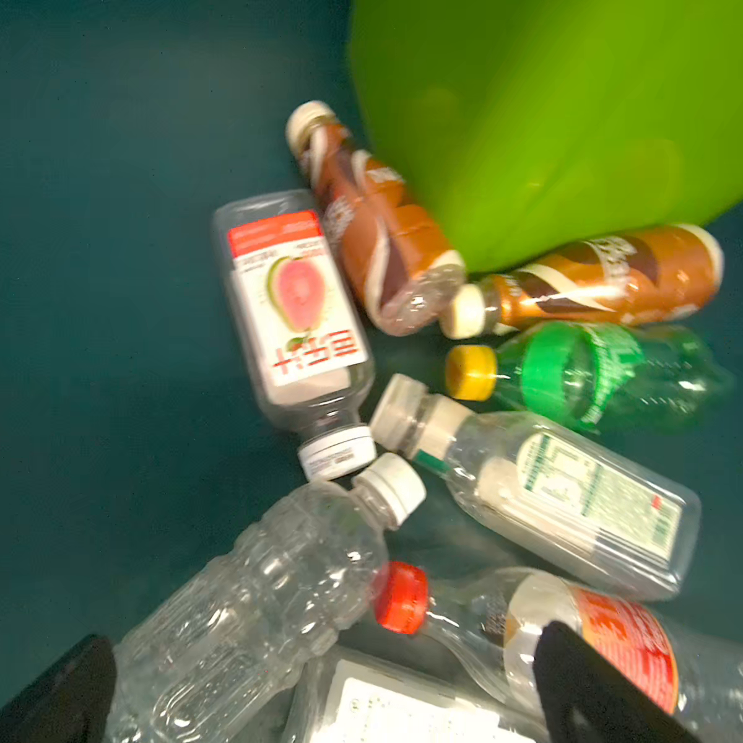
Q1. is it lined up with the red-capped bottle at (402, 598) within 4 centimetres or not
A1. no

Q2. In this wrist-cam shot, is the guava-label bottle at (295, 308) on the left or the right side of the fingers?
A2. In this image, the guava-label bottle at (295, 308) sits on the gripper's left.

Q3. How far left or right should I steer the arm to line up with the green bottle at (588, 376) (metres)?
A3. Measured sideways from the fingers, the position of the green bottle at (588, 376) is 0.144 metres right.

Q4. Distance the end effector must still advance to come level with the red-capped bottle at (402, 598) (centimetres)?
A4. Measured along the approach axis, the fingertips are short of the red-capped bottle at (402, 598) by 7.4 centimetres.

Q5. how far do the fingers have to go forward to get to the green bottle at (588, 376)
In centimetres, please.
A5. Along the tool axis, the green bottle at (588, 376) sits beyond the tool tip by 14.1 centimetres.

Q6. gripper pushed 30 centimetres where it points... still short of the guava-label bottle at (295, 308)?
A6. no

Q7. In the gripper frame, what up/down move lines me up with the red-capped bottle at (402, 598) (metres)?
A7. The TCP, moving up or down in gripper coordinates to center on the red-capped bottle at (402, 598), needs to go 0.071 metres down.

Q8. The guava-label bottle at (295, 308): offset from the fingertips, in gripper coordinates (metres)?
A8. Measured from the fingertips in the end effector's frame, the guava-label bottle at (295, 308) lies 0.010 metres left, 0.034 metres up and 0.157 metres forward.

